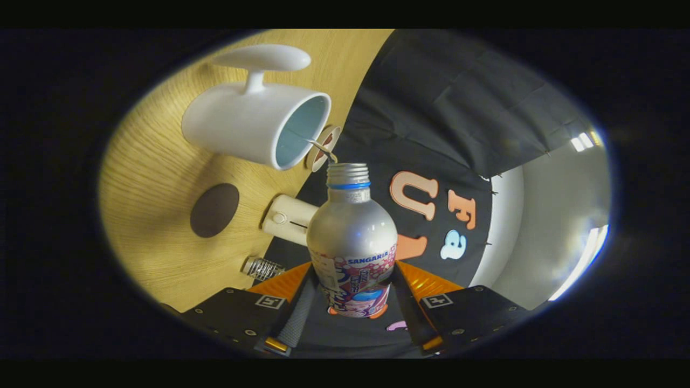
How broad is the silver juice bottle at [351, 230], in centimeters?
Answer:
I'd put it at 6 cm.
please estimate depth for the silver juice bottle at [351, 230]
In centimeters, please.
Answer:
The depth is 10 cm.
